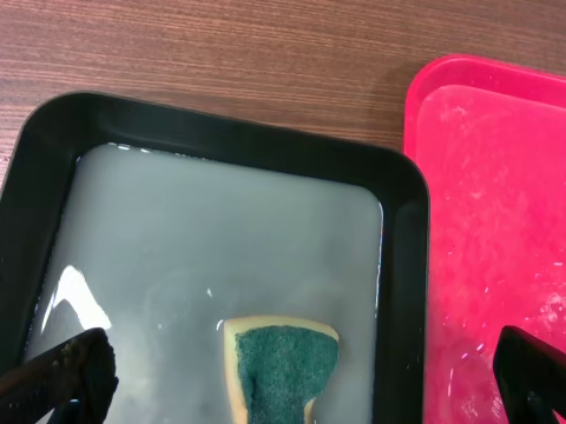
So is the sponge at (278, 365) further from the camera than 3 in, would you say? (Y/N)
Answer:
Y
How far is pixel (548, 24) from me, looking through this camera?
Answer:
Measured from the camera, pixel (548, 24) is 11.1 in away.
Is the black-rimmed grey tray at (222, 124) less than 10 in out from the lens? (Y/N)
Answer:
Y
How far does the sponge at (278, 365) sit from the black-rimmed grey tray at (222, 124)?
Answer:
Between the black-rimmed grey tray at (222, 124) and the sponge at (278, 365), the distance is 4.4 in.
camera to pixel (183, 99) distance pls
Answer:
The distance between the lens and pixel (183, 99) is 8.9 in.
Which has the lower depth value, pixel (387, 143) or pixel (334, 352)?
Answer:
Comparing how far pixel (387, 143) and pixel (334, 352) are from the camera, the nearer is pixel (334, 352).
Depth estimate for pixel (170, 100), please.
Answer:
From the lens, pixel (170, 100) is about 8.8 in away.
